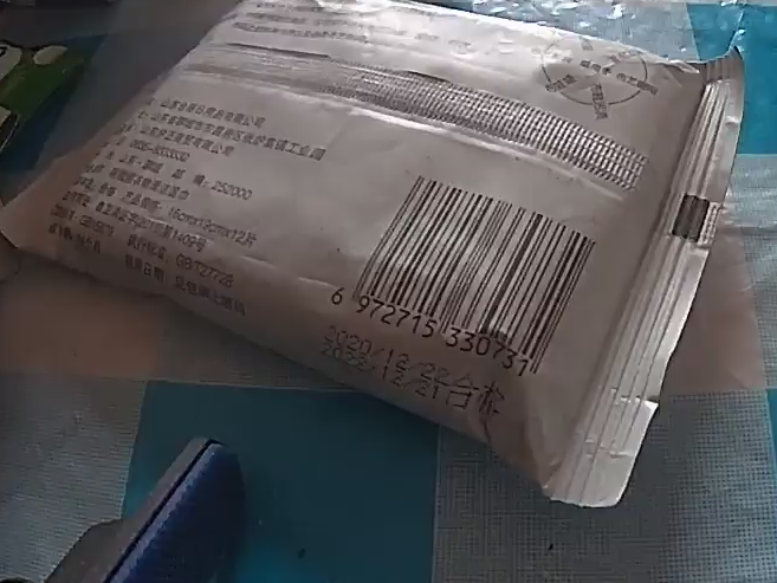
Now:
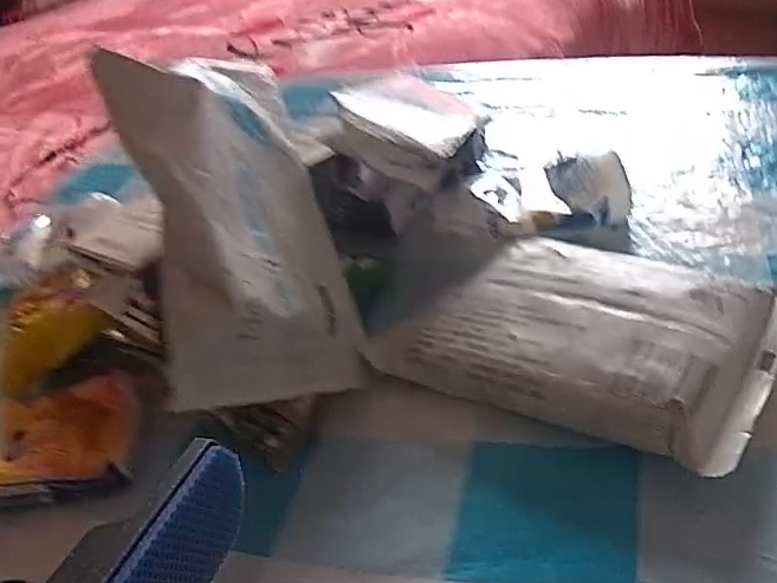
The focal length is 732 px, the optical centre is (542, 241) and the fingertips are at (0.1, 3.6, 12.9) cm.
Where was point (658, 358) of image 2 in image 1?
[462, 224]
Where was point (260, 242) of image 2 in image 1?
out of view
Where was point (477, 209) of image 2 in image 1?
out of view
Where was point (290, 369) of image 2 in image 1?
out of view
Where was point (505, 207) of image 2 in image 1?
out of view
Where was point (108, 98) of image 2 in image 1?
out of view
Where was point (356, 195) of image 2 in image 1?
out of view
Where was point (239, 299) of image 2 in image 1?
out of view
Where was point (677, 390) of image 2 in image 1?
[496, 304]
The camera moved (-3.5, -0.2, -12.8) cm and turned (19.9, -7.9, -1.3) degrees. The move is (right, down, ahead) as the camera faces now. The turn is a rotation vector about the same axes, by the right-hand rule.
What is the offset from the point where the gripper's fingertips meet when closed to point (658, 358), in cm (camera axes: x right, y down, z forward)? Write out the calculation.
In image 1: (462, 224)
Lens distortion: small
Without the rotation = (462, 224) rotated by (-19.9, 7.9, 1.3) degrees = (560, 486)
Shift in y = 486 − 358 = 128 px
Pixels from centre = 486 − 241 = 245 px
Depth = (focal length × move down − pixels from centre × move ahead) ÷ shift = (732 × (-0.2) − 245 × (-12.8)) ÷ 128 = (-146.4 − (-3136)) ÷ 128 = 2989.6 ÷ 128 = 23.4 cm
Right of the camera = (x − centre x) × depth ÷ focal length = (658 − 542) × 23.4 ÷ 732 = 3.7 cm
Down from the camera = (y − centre y) × depth ÷ focal length = (358 − 241) × 23.4 ÷ 732 = 3.7 cm
From the fingertips = (right, down, depth) − fingertips = (3.7, 3.7, 23.4) − (0.1, 3.6, 12.9) = (3.6, 0.1, 10.5) cm
Would the fingertips close on that exact spot? no
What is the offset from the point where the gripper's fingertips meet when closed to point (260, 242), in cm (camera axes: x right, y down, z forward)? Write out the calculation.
In image 1: out of view, so can't triangulate
Depth by eye ≈ 22.4 cm
Right of the camera ≈ -9.1 cm
Down from the camera ≈ 0.0 cm
From the fingertips = (right, down, depth) − fingertips = (-9.1, 0.0, 22.4) − (0.1, 3.6, 12.9) = (-9.2, -3.6, 9.5) cm
Would the fingertips close on that exact spot? no
